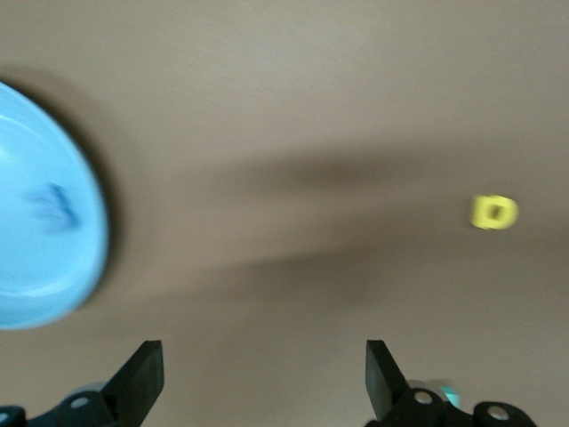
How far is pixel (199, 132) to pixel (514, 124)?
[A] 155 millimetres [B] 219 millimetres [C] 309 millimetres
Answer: B
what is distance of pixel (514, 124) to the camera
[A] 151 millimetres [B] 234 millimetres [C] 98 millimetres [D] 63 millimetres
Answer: B
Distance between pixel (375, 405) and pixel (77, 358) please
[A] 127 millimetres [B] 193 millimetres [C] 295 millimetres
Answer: C
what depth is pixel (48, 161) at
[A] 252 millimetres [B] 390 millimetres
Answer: A
